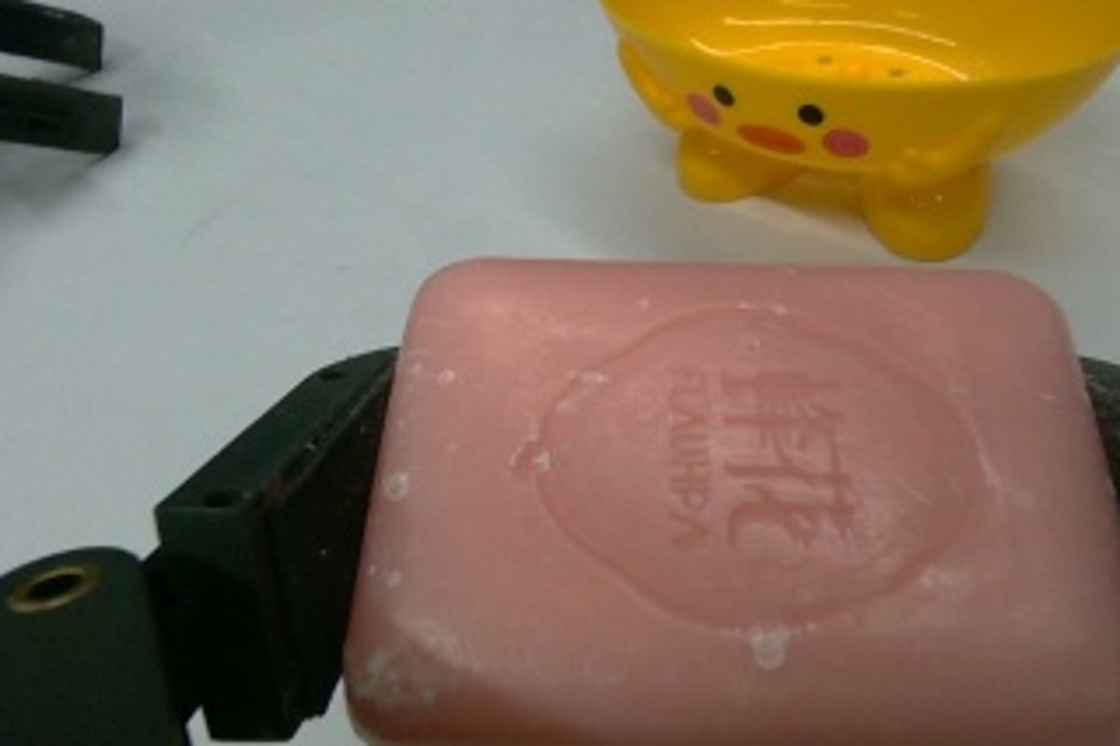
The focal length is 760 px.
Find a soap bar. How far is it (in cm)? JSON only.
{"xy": [747, 541], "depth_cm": 7.0}
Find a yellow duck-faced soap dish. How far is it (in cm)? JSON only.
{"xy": [876, 61], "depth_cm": 20.0}
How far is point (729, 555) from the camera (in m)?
0.069
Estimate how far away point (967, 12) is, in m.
0.188
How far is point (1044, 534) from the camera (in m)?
0.071
